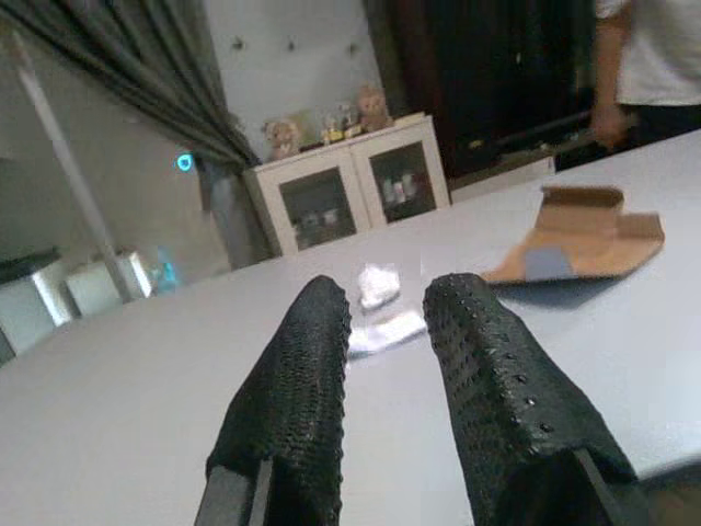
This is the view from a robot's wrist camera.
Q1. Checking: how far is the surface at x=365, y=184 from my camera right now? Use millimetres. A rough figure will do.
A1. approximately 1473 mm

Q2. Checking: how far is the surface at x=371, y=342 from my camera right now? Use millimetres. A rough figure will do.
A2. approximately 400 mm

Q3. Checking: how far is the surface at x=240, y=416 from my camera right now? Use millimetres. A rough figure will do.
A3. approximately 63 mm

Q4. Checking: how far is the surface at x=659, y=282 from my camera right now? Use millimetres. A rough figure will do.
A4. approximately 377 mm

